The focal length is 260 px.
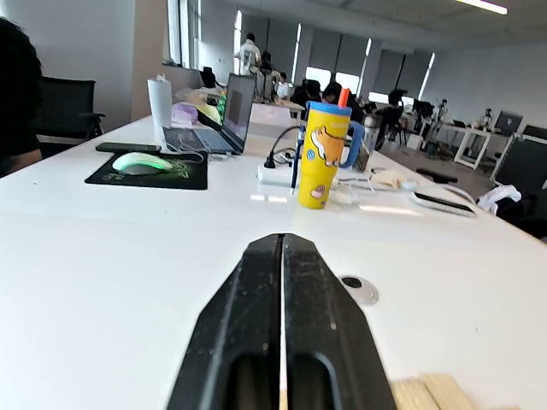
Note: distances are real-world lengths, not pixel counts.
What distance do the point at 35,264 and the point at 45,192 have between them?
0.238 m

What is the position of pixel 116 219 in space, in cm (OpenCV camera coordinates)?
(-26.5, -0.8, 42.2)

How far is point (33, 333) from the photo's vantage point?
0.228 meters

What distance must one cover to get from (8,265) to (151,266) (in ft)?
0.503

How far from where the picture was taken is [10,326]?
0.752 ft

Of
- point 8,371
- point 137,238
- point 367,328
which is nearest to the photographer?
point 367,328

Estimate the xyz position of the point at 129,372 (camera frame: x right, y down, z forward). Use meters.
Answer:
(-0.123, 0.122, 0.213)

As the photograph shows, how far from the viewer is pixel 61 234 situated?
1.194 feet

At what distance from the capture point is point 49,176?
533 millimetres

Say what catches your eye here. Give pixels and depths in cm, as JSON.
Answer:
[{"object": "yellow cup", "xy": [323, 154], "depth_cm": 52.1}]

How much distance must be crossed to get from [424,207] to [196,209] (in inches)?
22.79

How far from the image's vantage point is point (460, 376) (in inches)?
10.01

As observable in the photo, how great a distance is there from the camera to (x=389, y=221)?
0.576 m

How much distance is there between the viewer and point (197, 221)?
1.492 feet

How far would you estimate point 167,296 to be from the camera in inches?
11.44

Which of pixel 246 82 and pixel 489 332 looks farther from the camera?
pixel 246 82

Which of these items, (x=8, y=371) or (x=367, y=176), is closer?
(x=8, y=371)

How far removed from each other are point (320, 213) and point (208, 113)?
1013mm
